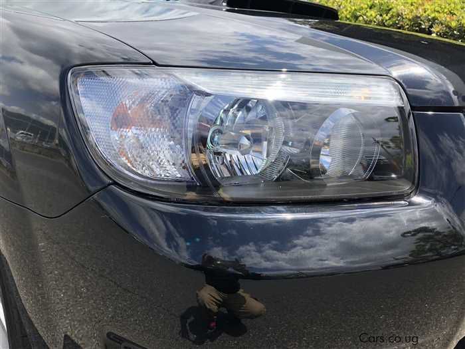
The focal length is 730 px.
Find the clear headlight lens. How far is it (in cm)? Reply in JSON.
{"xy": [247, 132], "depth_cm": 104.8}
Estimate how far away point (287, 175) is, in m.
1.069
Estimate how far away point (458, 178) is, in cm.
108.9
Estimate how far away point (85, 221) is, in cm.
101.5
